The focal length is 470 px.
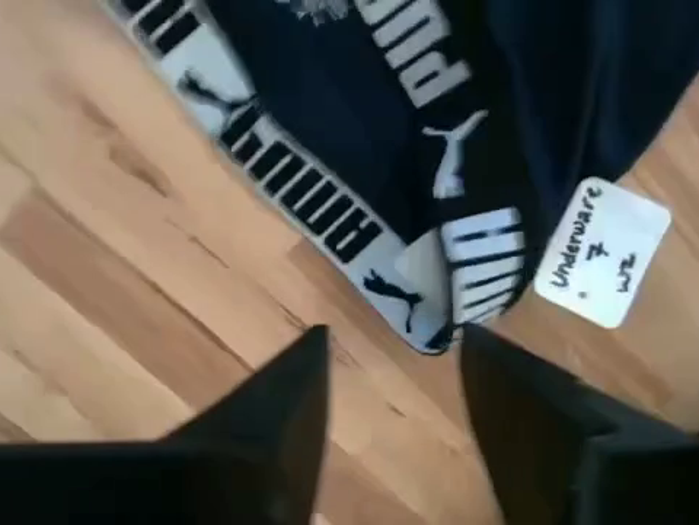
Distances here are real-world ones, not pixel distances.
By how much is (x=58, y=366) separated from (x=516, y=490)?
0.822 feet

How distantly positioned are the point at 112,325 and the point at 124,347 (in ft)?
0.043

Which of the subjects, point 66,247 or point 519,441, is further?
point 66,247

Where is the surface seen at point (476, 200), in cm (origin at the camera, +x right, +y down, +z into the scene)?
(5.1, -2.5, 18.7)

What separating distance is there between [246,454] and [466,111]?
16.6cm

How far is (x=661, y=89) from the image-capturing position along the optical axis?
177 mm

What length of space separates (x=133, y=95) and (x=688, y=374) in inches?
11.03

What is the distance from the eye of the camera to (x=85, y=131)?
20.5cm

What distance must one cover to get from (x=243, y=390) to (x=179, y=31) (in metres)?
0.168

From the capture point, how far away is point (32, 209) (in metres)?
0.219

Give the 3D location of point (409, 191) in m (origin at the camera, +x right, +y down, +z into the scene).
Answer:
(0.025, -0.030, 0.199)

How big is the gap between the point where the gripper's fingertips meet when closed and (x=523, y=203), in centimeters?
10.3

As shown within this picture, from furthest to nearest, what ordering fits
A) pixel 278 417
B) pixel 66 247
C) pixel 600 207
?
pixel 66 247
pixel 600 207
pixel 278 417

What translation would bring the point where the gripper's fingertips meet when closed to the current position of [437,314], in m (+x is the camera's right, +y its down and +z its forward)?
(0.029, 0.004, 0.104)

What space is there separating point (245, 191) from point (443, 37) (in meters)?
0.102

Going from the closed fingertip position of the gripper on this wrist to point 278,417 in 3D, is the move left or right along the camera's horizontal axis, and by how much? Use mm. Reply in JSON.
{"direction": "left", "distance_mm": 21}

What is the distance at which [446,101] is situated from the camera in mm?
186

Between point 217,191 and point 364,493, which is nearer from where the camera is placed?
point 217,191

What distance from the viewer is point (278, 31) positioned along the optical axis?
18.3 centimetres

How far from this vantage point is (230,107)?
0.641 feet

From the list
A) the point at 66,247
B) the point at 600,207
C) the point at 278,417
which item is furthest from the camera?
the point at 66,247

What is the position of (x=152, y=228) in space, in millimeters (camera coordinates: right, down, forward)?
(-91, -16, 218)

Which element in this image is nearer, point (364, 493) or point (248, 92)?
point (248, 92)

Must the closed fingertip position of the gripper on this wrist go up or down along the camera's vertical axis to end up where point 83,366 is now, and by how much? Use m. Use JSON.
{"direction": "down", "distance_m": 0.036}

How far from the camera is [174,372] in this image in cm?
24.4

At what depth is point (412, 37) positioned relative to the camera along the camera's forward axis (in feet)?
0.594

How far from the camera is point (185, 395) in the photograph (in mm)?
249
